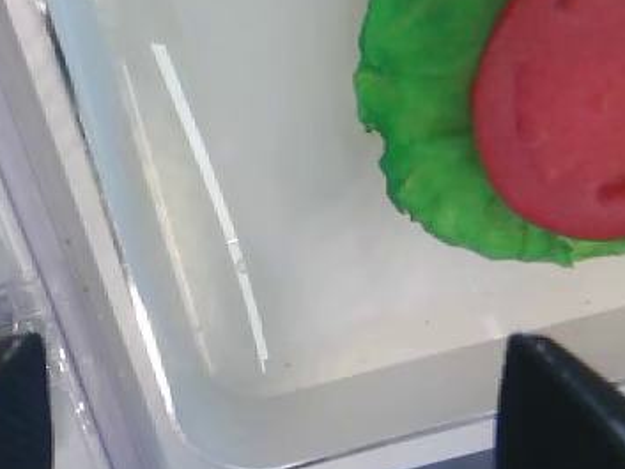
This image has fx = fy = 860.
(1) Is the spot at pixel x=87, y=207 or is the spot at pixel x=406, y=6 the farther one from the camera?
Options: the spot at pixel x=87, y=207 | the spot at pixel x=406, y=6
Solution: the spot at pixel x=87, y=207
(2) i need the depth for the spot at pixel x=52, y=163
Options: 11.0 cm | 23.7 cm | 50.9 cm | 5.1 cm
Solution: 23.7 cm
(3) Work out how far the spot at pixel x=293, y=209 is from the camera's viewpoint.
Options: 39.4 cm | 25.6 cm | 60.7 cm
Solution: 25.6 cm
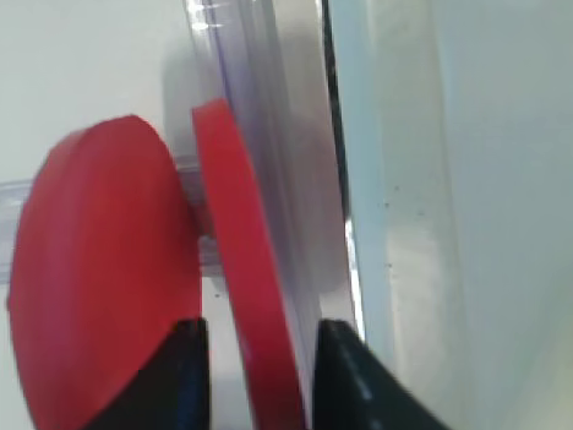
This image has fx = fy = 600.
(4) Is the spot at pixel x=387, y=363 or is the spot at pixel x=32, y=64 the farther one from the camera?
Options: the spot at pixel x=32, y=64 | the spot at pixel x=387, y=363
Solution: the spot at pixel x=387, y=363
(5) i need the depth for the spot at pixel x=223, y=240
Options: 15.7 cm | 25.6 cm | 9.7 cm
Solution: 9.7 cm
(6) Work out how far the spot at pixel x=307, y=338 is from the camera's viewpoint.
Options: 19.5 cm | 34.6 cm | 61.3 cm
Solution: 19.5 cm
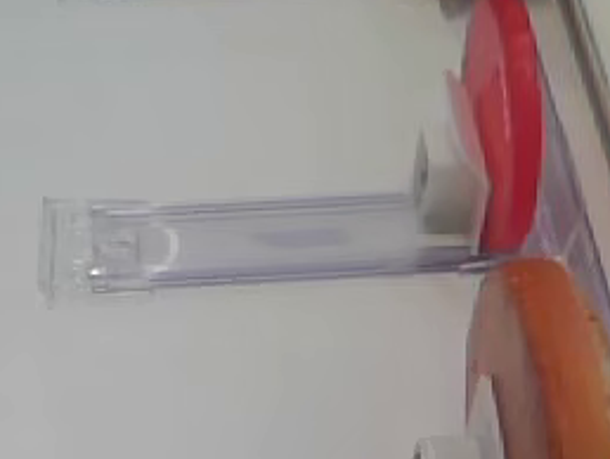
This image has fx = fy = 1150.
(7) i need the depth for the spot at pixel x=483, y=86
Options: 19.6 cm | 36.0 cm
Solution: 36.0 cm
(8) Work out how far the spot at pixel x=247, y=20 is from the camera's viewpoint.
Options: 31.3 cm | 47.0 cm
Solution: 47.0 cm
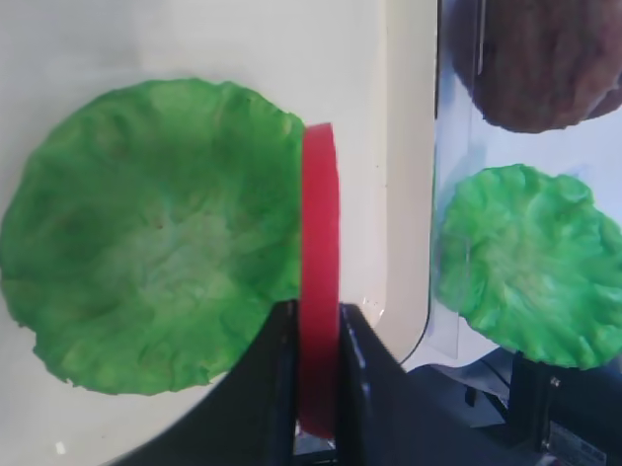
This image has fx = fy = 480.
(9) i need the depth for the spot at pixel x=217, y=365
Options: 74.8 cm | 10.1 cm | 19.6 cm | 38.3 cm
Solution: 19.6 cm
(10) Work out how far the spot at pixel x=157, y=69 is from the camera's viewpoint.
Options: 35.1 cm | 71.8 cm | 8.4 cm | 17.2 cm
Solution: 17.2 cm
